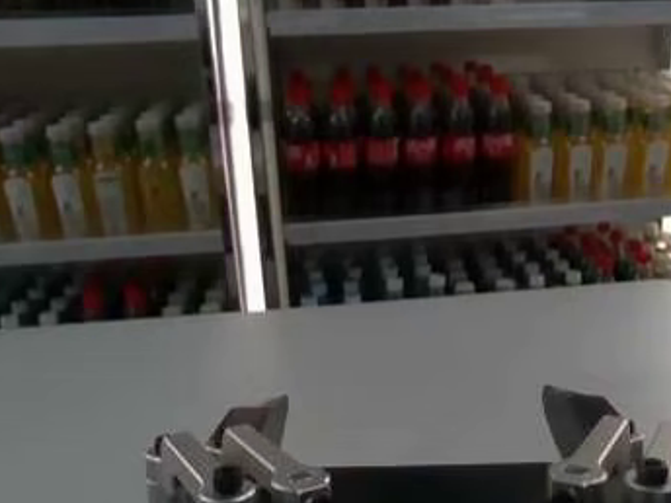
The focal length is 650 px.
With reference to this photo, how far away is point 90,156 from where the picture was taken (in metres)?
1.169

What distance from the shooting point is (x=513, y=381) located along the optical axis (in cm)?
50.3

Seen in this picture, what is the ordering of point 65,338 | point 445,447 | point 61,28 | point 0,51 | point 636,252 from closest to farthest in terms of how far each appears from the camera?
point 445,447 < point 65,338 < point 61,28 < point 636,252 < point 0,51

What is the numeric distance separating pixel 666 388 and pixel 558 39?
3.792 ft

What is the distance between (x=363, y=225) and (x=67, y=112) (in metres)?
0.615

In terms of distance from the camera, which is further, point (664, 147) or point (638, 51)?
point (638, 51)

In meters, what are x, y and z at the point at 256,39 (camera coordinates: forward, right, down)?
(1.047, -0.121, -0.333)

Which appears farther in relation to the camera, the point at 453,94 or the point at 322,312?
the point at 453,94

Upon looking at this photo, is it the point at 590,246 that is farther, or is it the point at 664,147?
the point at 590,246

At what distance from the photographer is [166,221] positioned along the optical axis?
118.1 centimetres

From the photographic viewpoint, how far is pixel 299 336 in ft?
1.978

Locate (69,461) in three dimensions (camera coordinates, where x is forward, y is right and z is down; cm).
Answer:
(45.4, -17.9, 14.2)

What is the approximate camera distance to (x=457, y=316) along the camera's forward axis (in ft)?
2.018

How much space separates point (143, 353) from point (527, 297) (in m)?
0.374

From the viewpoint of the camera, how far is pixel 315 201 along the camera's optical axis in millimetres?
1180

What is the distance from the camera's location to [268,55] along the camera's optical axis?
1064 millimetres

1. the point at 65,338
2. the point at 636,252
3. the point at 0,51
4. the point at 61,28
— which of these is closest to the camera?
the point at 65,338

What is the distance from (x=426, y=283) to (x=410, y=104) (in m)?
0.335

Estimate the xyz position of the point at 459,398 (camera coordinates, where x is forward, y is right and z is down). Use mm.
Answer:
(485, 95, 113)

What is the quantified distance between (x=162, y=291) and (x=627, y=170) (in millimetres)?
926

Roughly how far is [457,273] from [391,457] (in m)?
0.871

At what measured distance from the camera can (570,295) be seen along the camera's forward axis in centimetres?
64.5

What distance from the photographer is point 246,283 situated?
108.2 cm
